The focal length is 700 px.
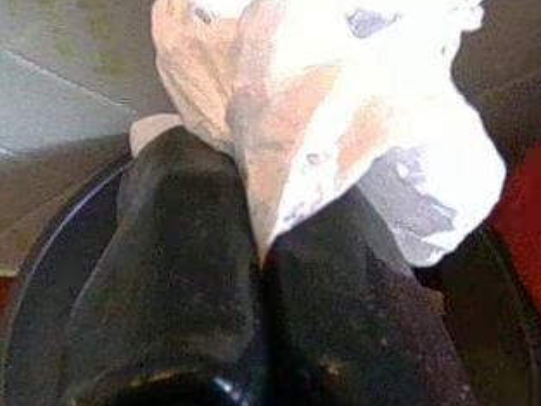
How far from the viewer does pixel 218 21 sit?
0.266 ft

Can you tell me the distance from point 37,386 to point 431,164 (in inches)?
14.31

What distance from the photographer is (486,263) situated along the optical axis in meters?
0.379

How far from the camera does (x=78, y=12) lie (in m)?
0.330

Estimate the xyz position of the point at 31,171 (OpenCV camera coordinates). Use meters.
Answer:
(-0.174, -0.022, 0.494)

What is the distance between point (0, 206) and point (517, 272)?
1.310 ft

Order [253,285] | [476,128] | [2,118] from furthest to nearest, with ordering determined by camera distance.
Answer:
[2,118] → [476,128] → [253,285]

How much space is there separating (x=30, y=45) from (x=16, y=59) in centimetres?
1.7

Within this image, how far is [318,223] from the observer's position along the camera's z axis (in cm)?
6.5

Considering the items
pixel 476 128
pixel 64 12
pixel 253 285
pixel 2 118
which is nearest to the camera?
pixel 253 285

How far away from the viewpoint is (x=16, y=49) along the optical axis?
0.359m

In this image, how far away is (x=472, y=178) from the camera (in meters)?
0.081

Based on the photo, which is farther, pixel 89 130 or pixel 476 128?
pixel 89 130

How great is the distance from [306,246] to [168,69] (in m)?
0.035

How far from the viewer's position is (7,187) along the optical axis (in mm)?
523

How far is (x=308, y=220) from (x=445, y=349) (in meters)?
0.017

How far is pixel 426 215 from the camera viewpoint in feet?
0.285

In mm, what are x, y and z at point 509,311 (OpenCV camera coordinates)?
(122, 56, 369)

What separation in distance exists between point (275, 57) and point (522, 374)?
334 millimetres

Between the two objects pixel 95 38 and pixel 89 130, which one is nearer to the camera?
pixel 95 38

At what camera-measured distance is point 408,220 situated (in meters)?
0.088

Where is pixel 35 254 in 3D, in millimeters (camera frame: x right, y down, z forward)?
(-136, 30, 392)
